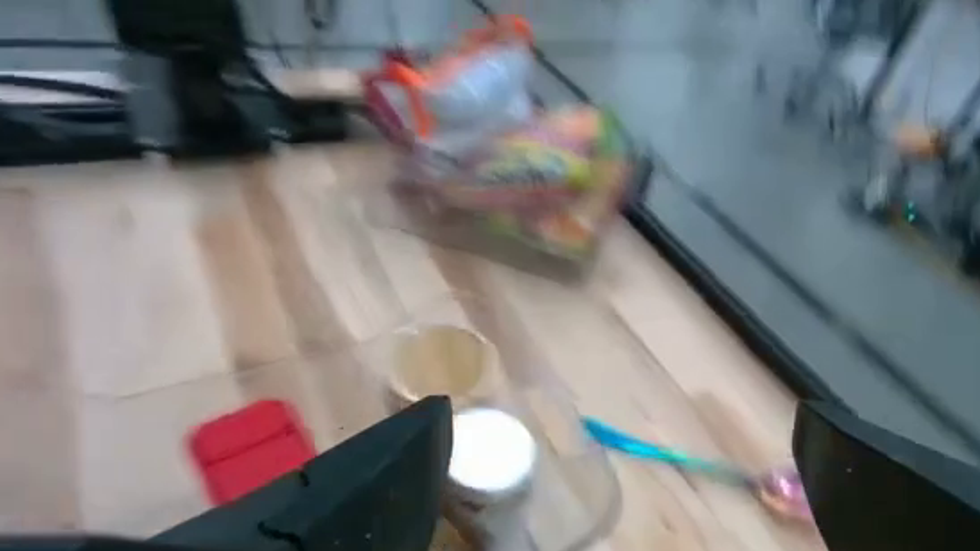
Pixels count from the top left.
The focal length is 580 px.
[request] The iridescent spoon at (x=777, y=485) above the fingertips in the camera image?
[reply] no
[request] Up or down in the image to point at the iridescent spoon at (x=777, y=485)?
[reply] down
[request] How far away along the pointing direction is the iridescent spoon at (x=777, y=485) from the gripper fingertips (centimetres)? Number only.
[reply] 27.0
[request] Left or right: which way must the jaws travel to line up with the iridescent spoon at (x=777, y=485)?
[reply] right
